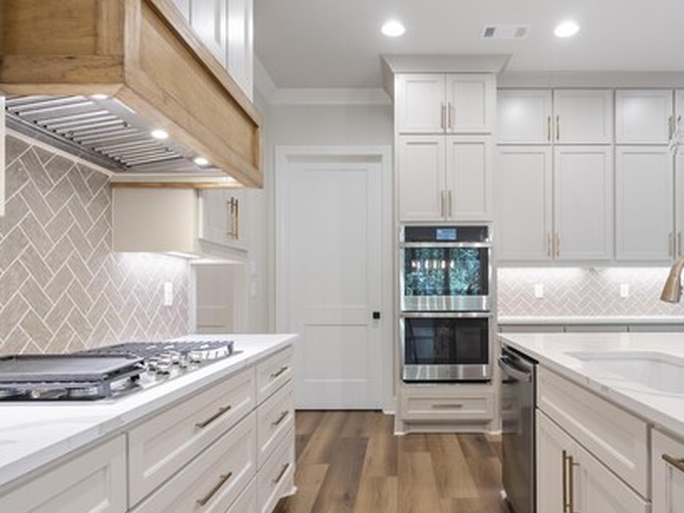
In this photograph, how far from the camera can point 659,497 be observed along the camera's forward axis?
931 millimetres

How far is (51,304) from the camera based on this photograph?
176cm

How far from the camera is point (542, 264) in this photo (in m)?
3.85

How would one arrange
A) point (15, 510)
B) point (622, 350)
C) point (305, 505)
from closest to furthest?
point (15, 510), point (622, 350), point (305, 505)

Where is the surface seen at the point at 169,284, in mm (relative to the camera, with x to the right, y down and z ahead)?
(-867, 156, 2584)

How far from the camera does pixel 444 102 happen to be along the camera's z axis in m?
3.79

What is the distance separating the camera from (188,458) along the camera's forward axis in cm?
137

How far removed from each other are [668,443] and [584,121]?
3622 mm

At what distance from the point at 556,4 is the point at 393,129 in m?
1.46

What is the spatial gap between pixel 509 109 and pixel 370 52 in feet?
4.09

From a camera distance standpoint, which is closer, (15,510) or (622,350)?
(15,510)

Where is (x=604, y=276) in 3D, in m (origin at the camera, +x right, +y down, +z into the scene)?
(2.34, 0.18, 3.98)

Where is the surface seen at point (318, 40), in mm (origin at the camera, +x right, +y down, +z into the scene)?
(-140, -1548, 3608)

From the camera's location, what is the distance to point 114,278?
2.15m

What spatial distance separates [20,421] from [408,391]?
295 cm

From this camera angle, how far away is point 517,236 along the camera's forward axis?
153 inches

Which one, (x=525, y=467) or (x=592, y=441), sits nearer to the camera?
(x=592, y=441)

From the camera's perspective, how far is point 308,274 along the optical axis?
4.42 m

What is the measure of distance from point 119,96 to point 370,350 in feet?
11.3

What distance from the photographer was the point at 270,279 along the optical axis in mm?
4377

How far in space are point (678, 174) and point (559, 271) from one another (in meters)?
1.25

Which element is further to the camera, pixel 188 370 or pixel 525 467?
pixel 525 467

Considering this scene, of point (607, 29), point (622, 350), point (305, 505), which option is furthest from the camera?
point (607, 29)
